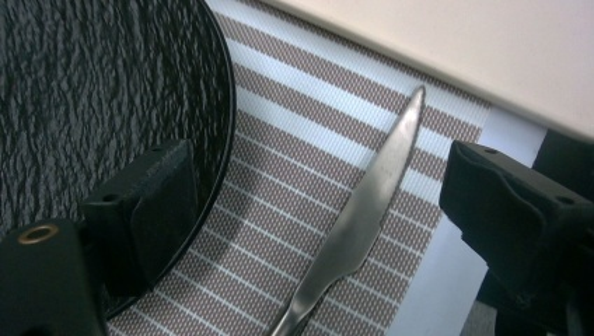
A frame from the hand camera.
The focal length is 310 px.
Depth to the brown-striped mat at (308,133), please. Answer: The depth is 15.9cm.
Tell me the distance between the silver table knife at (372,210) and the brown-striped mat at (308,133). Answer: My estimate is 5.0cm.
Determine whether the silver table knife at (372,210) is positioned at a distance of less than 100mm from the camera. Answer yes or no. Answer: no
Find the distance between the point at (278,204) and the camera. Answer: The camera is 15.4cm from the point at (278,204).
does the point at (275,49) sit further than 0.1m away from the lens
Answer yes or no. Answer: yes
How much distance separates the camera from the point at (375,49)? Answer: Its depth is about 16.0cm.
